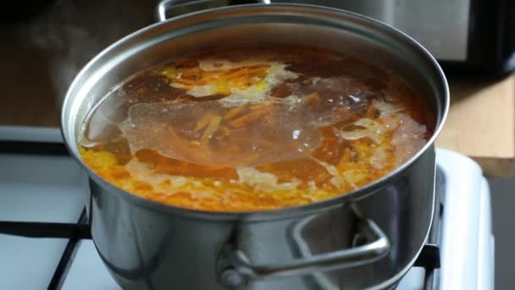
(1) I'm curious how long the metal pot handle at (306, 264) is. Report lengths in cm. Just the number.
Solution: 10.0
